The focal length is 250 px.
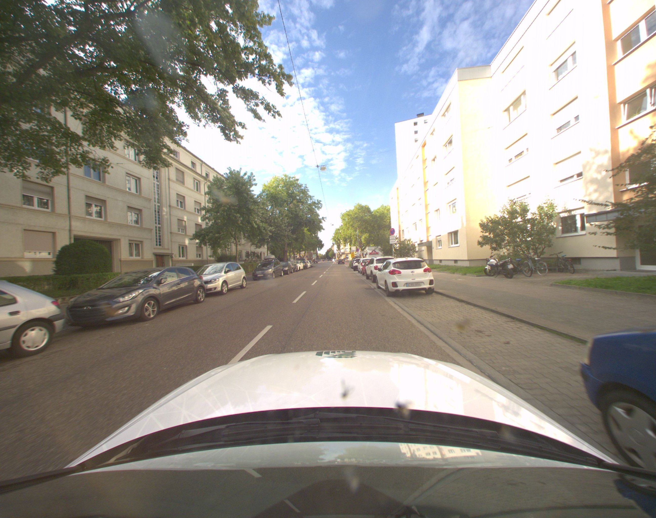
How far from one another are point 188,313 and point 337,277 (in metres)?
13.3

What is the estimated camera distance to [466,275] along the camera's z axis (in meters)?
14.4

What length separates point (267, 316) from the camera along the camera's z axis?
6563 millimetres

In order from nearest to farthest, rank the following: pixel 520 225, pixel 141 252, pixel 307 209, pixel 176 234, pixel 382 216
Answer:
pixel 520 225
pixel 141 252
pixel 176 234
pixel 307 209
pixel 382 216

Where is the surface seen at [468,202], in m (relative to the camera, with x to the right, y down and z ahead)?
(10.71, -4.24, 19.32)

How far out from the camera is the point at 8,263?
544 inches

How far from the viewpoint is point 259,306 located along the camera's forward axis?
26.0ft

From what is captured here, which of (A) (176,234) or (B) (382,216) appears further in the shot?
(B) (382,216)

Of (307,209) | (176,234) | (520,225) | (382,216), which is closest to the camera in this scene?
(520,225)

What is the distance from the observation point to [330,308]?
733cm

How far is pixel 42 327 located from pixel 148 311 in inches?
84.8

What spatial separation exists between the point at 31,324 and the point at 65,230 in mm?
18398

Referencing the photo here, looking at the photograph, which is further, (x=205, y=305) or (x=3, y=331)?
(x=205, y=305)

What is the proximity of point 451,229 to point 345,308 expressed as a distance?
61.5ft

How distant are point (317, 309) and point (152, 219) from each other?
2570 cm

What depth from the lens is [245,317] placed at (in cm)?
639

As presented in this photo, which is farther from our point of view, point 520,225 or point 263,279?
point 263,279

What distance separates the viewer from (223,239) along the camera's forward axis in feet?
72.4

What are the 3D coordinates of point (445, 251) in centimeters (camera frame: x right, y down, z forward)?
(1110, -61, 2406)

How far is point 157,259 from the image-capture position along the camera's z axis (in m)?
26.1

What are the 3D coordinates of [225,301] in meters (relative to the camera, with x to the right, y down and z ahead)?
(-3.93, 1.60, 8.98)

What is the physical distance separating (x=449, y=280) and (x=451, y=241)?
1196 cm

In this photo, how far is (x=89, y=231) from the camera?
18410mm
